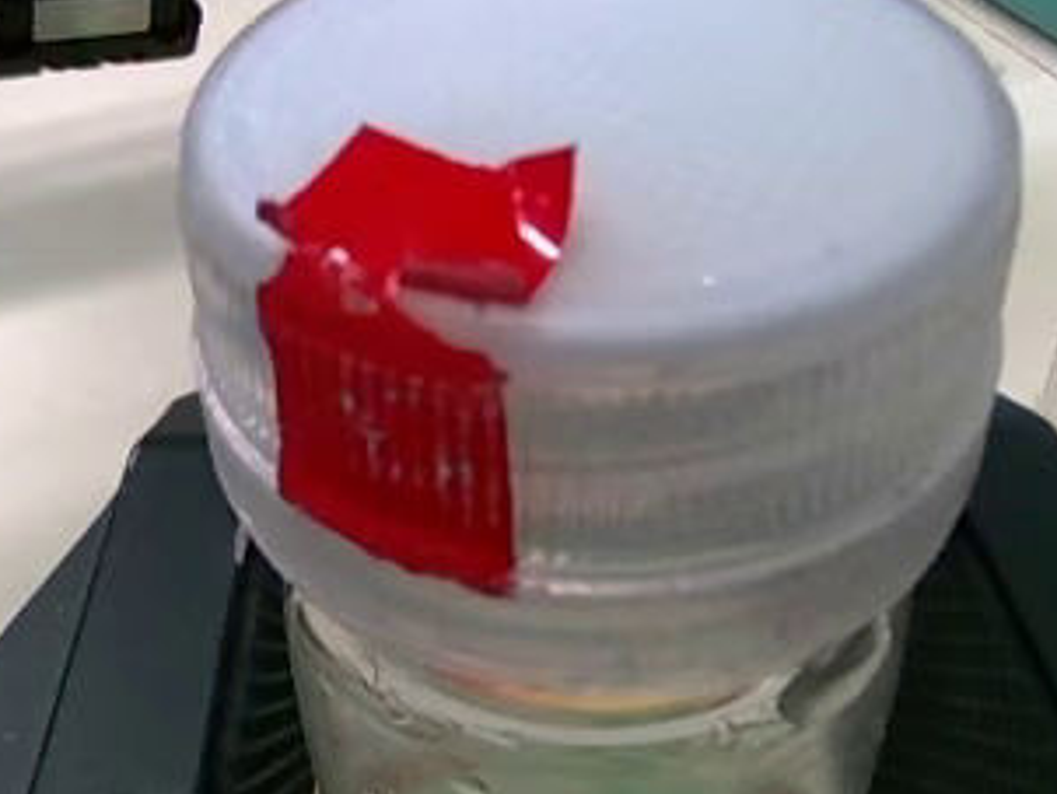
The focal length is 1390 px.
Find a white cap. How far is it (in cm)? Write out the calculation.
Location: (708, 110)
Edges: (197, 306), (999, 306)
Apparent size = 999 - 197 = 802 px
Real size: about 3.4 cm
Depth = focal length * real size / apparent size = 1390 * 3.4 / 802 = 5.9 cm
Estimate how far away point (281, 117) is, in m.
0.06
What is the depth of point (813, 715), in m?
0.07
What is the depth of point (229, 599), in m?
0.07
